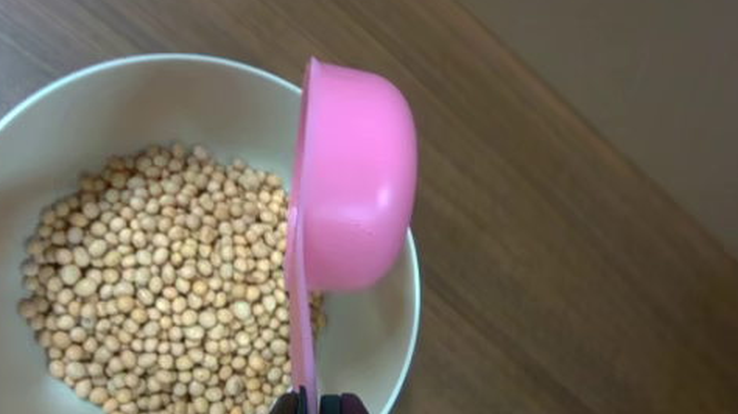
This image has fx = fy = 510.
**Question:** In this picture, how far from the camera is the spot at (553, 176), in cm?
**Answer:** 42.2 centimeters

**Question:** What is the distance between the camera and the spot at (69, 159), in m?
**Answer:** 0.194 meters

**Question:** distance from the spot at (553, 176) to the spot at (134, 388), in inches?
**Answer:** 13.7 inches

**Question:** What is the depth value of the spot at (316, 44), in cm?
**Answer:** 35.8 centimeters

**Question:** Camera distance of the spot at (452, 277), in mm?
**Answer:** 345 millimeters

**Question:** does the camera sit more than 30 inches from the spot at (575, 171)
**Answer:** no

